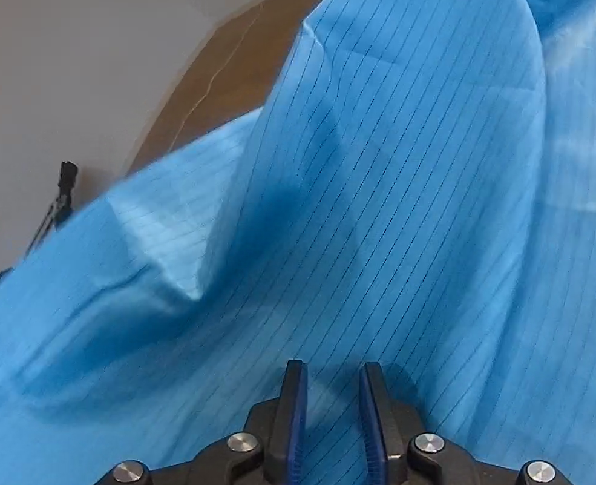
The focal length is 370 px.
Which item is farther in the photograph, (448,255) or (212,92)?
(212,92)

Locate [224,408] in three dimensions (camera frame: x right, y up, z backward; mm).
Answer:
(-27, -58, -123)

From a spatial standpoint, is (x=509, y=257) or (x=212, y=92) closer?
(x=509, y=257)

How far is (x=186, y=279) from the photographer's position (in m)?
0.135

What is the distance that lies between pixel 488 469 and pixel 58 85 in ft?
8.015

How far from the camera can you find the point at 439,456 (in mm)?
67

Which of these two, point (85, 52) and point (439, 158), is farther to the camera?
point (85, 52)

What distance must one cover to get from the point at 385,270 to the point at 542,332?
5.4 centimetres

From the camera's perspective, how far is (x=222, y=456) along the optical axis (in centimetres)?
7.1

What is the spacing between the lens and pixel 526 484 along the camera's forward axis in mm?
55

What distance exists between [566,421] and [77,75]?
2462 millimetres

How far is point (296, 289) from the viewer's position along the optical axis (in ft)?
0.422

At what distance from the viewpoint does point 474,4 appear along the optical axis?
11.9cm

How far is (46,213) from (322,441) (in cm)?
230.4

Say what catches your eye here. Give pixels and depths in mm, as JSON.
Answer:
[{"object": "garment", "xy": [533, 216], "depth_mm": 105}]

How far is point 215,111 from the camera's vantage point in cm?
140.4

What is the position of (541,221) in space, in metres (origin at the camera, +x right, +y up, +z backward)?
(0.077, 0.008, -0.102)

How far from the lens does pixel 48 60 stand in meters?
1.658
